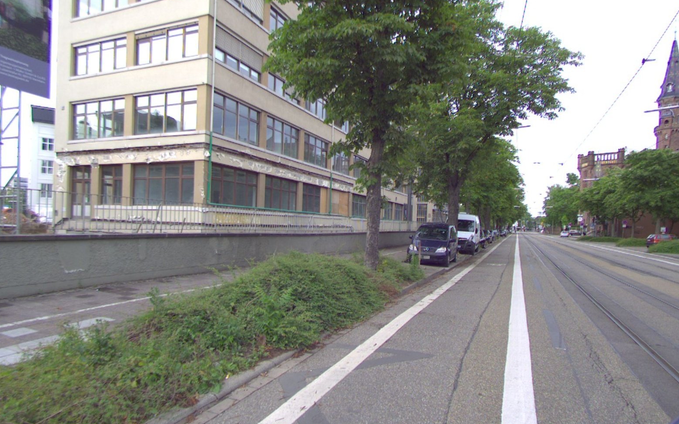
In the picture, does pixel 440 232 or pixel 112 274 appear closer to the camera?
pixel 112 274

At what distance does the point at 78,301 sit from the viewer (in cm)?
664

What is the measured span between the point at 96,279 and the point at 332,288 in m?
4.71

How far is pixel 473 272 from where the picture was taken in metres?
14.8

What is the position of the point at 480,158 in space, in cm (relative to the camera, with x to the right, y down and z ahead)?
(879, -322, 2735)

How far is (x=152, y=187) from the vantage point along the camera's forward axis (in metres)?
28.6

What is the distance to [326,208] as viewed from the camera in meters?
40.5

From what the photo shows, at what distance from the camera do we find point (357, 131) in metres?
11.2

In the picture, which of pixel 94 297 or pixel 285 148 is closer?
pixel 94 297

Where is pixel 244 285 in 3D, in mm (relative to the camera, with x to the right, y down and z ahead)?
(-1350, 997, 6066)

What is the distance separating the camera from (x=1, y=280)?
650 cm

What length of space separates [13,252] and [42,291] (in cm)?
81

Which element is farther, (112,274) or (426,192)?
(426,192)

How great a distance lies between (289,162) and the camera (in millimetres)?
33357

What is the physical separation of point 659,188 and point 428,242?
4001cm

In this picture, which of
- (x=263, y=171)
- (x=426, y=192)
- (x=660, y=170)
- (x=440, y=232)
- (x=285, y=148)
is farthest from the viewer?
(x=660, y=170)

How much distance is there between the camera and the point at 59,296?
6988 millimetres

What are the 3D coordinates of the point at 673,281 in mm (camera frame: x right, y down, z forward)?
(10213, 2045, 13610)

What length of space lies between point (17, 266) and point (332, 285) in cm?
509

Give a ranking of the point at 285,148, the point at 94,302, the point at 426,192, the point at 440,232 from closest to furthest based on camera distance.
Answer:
the point at 94,302, the point at 440,232, the point at 426,192, the point at 285,148

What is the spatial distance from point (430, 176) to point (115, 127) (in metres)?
26.0

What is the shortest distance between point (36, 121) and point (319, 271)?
87.3m

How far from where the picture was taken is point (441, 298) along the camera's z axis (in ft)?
30.2
